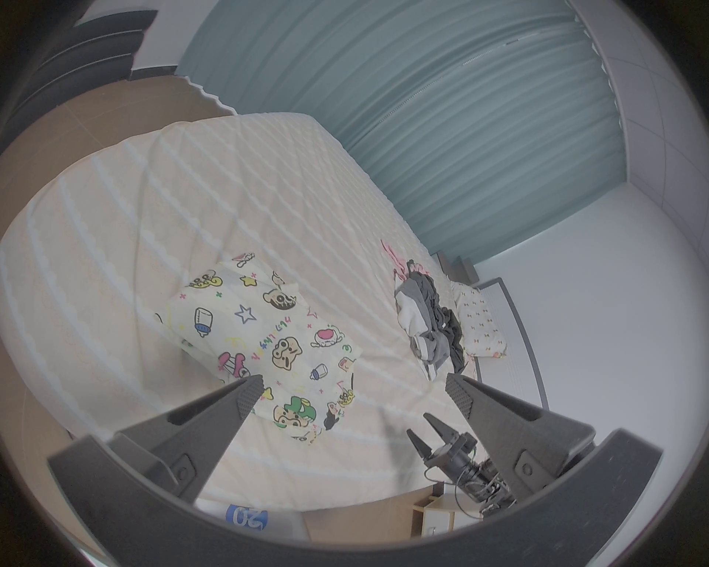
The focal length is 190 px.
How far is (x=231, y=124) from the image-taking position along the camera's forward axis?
403 mm

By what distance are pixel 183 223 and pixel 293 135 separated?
0.65 m

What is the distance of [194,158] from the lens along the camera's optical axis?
0.929ft

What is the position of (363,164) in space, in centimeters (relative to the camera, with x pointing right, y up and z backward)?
(7.8, 91.0, -130.9)

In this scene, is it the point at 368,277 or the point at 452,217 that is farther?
the point at 452,217

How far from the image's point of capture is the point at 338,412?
289mm

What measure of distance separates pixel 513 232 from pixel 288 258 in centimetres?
214.7

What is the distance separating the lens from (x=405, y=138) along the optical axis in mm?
1134

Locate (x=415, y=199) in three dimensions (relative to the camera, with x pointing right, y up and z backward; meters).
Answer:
(0.519, 0.707, -1.492)

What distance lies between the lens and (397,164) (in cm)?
129.0

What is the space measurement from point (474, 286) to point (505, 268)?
0.37 meters

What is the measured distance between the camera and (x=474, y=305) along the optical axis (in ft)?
4.65

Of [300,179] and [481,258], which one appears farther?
[481,258]

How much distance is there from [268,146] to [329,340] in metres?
0.60

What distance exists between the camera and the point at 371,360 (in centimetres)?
44.4

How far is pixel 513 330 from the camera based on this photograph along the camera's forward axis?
1.22 metres

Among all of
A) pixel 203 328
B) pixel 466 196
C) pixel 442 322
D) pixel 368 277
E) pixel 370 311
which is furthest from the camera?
pixel 466 196

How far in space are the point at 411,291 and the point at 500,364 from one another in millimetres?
1159

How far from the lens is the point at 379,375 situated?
1.438ft

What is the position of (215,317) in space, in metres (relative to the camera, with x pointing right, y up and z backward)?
(-0.175, -0.043, -0.208)

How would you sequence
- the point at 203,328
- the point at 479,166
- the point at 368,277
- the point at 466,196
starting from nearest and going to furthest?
the point at 203,328, the point at 368,277, the point at 479,166, the point at 466,196

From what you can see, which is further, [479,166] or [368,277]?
[479,166]

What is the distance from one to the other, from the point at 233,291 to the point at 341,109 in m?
1.45
